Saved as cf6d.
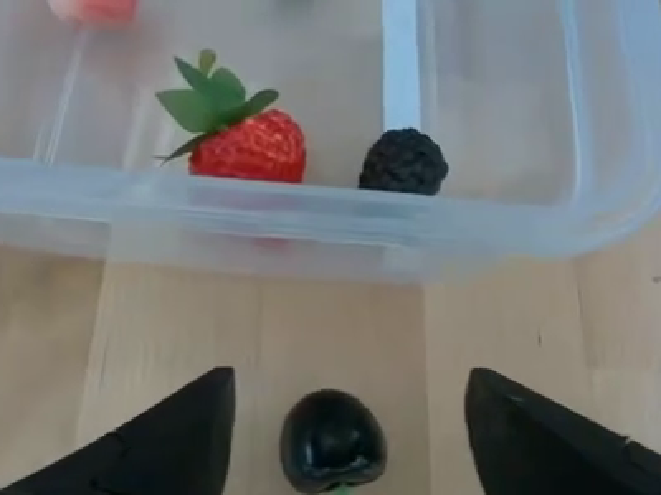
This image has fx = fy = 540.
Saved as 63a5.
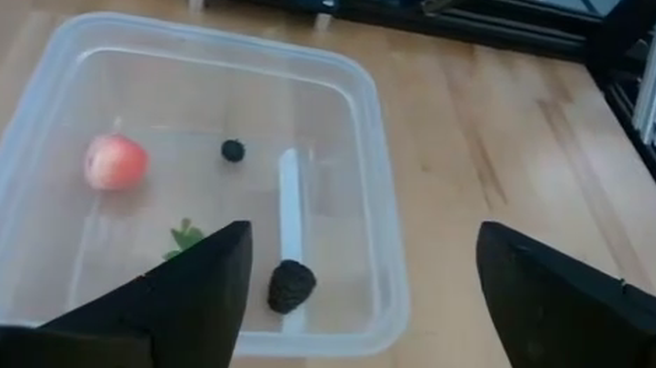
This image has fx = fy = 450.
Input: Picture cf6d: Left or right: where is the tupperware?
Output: right
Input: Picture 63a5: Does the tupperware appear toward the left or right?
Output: left
